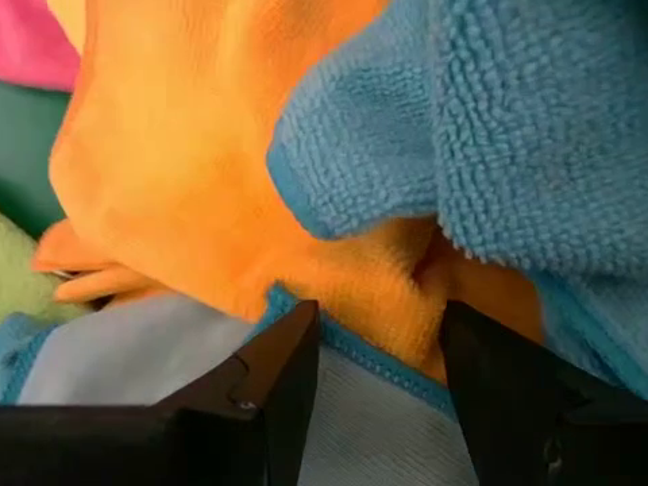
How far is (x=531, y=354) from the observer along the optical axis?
0.074m

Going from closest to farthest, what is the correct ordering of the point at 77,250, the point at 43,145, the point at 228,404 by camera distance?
1. the point at 228,404
2. the point at 77,250
3. the point at 43,145

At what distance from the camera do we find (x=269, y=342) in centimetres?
8.1

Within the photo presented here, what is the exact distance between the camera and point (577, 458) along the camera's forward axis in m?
0.059

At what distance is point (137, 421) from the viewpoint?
0.036m

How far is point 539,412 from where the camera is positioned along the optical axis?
0.068 metres

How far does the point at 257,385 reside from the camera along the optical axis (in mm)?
66

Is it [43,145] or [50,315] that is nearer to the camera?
[50,315]

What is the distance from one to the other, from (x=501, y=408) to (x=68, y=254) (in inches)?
7.50

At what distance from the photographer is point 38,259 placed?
21.0 cm

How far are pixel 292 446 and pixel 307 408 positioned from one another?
0.012 meters

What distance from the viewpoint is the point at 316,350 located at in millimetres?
97

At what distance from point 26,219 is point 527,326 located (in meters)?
0.266

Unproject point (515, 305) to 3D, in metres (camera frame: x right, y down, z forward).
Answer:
(0.048, 0.016, 0.107)

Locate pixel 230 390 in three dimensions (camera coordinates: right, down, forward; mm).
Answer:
(-14, 21, 64)

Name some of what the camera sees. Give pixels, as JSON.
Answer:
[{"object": "orange towel", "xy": [205, 177]}, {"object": "light-blue hem", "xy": [353, 350]}]

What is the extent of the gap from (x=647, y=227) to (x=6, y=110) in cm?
33.0

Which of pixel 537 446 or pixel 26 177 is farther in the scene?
pixel 26 177
